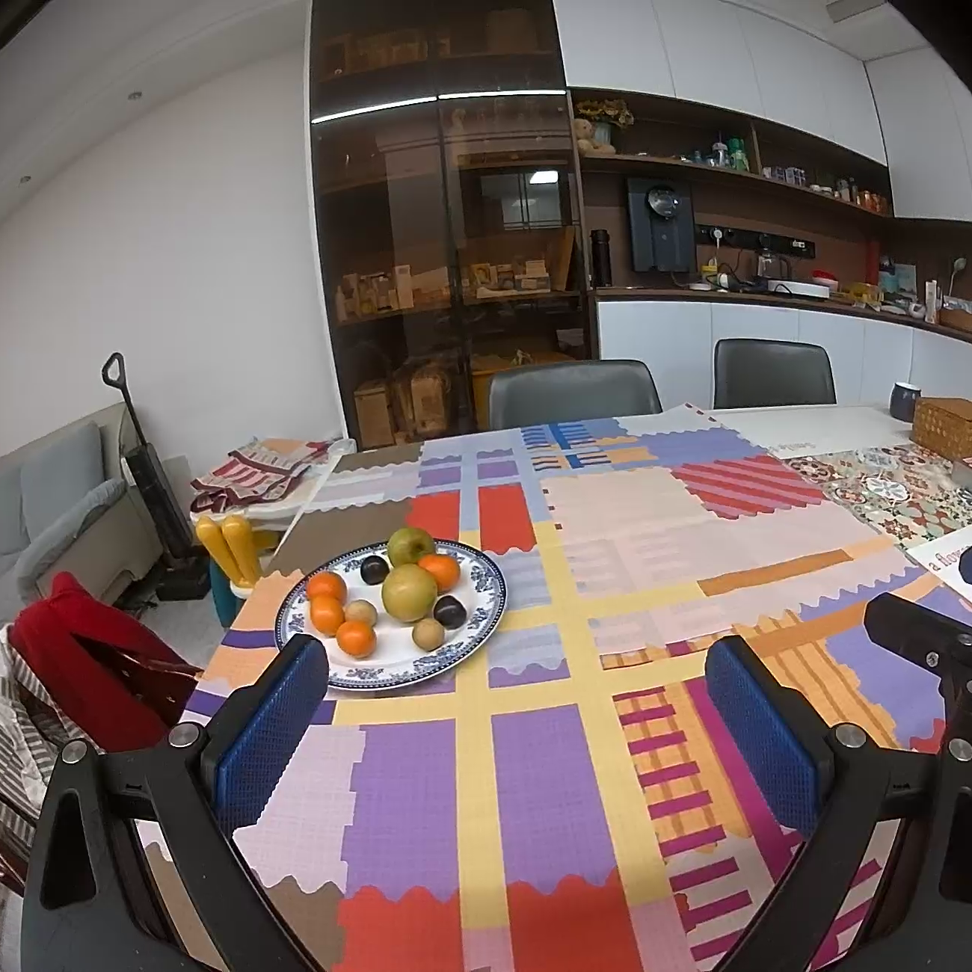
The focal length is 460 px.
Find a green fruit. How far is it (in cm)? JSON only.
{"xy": [407, 592], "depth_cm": 37.0}
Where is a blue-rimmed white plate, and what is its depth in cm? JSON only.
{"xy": [395, 662], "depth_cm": 34.3}
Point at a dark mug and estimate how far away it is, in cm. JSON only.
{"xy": [902, 406], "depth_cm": 80.5}
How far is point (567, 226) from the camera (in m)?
1.273
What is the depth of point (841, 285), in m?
1.645
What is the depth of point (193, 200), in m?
1.208
